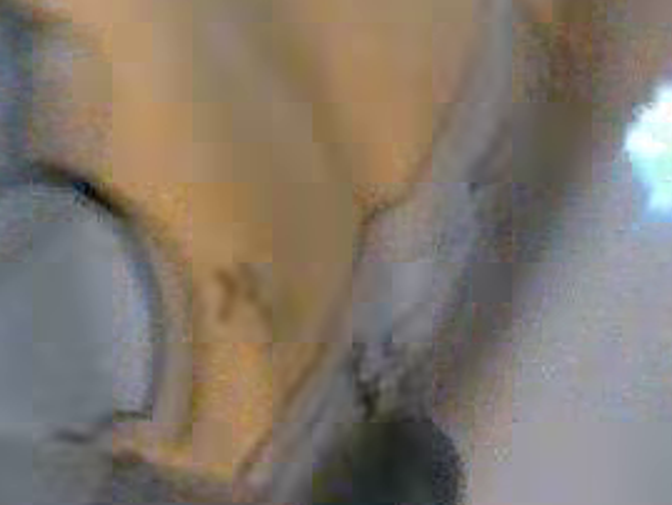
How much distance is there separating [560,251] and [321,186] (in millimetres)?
334

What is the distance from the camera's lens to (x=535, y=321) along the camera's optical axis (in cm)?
63.7

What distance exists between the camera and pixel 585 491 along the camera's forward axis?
1.981ft

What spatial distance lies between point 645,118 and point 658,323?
0.451ft

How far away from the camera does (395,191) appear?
1.280 feet

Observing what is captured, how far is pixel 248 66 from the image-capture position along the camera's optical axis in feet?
0.999

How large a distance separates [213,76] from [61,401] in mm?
98

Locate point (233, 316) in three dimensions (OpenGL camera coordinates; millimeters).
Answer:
(-31, -20, -322)

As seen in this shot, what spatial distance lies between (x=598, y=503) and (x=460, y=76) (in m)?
0.319

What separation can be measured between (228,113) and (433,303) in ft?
0.591

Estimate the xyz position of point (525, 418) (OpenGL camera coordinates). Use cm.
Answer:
(11.9, -10.5, -62.4)

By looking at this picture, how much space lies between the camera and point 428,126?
39.5cm

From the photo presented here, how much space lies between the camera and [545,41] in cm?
46.8

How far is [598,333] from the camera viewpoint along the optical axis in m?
0.627

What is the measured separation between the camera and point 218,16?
291 mm

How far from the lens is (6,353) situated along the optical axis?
0.894ft

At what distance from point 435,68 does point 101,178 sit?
15.9cm

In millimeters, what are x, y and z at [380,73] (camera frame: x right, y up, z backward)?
(17, 61, -363)
